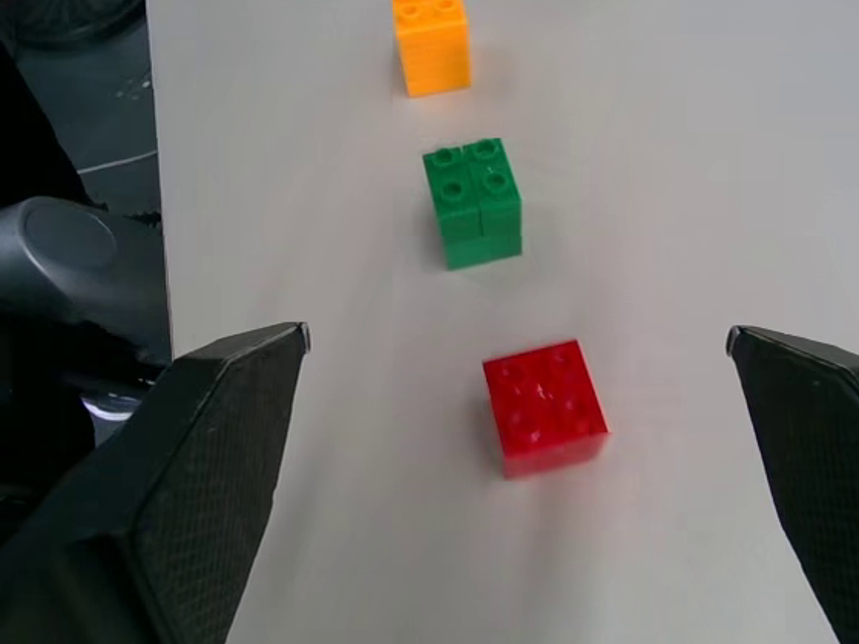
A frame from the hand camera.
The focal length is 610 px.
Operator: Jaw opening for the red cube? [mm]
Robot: About 30 millimeters.
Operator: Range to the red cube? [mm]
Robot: About 178 millimeters.
